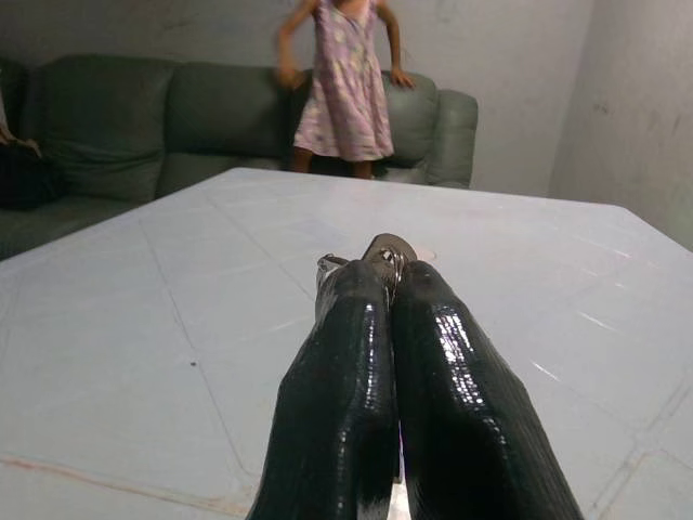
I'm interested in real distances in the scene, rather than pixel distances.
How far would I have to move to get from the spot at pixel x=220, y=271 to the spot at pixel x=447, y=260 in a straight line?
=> about 25.7 cm
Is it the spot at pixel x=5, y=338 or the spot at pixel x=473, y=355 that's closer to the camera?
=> the spot at pixel x=473, y=355
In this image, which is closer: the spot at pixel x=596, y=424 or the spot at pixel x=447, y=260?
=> the spot at pixel x=596, y=424
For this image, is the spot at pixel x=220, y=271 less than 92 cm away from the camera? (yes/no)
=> yes
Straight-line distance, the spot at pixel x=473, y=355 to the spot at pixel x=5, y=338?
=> about 36.2 cm
